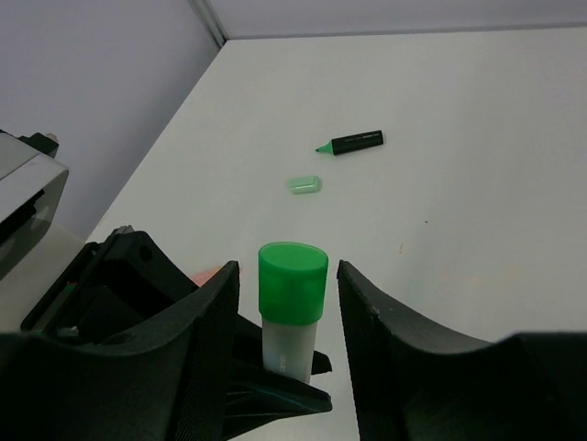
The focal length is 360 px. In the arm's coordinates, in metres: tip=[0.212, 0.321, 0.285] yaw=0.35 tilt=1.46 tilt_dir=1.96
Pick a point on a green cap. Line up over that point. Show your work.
Green cap: pixel (292, 268)
Spot straight below the gripper: (287, 271)
Offset right in the picture ≈ 0.006 m
Offset up in the picture ≈ -0.004 m
Picture right, in the arm's axes = (cos(yaw), sin(yaw)) = (cos(0.35), sin(0.35)) = (0.939, 0.343)
Picture up, in the arm's axes = (-sin(yaw), cos(yaw)) = (-0.343, 0.939)
Move = offset right × picture right + offset up × picture up = 0.006 × (0.939, 0.343) + (-0.004) × (-0.343, 0.939) = (0.007, -0.002) m
New position = tip + move = (0.212, 0.321) + (0.007, -0.002) = (0.219, 0.319) m
Distance to move = √(0.007² + (-0.002)²) = 0.007 m
Already lined up (within 0.02 m)? 0.007 < 0.02, so yes
